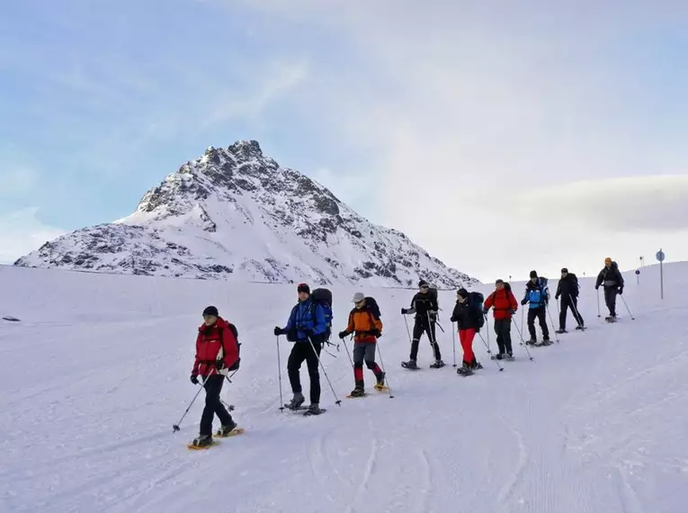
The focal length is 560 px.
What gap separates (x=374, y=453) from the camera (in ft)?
20.7

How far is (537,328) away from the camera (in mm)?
18062

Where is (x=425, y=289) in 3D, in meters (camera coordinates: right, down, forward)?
(1.83, 0.73, 12.44)

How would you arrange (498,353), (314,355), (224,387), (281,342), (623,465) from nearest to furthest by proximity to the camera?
(623,465), (314,355), (224,387), (498,353), (281,342)

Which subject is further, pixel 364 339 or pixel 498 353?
pixel 498 353

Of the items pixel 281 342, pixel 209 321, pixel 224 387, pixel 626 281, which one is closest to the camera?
pixel 209 321

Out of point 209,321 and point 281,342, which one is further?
point 281,342

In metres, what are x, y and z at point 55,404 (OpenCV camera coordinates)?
(-4.62, 2.37, 8.91)

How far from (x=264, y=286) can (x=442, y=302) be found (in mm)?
10307

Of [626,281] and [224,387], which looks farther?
[626,281]

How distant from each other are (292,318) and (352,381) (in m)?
3.11

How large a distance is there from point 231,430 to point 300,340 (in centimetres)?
186

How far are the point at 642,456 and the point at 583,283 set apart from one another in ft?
85.3

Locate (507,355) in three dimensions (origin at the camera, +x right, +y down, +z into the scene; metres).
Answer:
(3.76, 2.28, 12.80)

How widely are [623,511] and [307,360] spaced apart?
5167 millimetres

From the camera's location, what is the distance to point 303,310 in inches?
352

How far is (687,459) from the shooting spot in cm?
526

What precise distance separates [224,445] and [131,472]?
4.33 ft

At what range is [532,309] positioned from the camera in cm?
1468

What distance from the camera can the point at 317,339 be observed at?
8.79m

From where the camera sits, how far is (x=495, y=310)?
1318cm

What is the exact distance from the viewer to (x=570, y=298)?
53.0 feet

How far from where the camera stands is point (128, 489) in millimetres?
5387
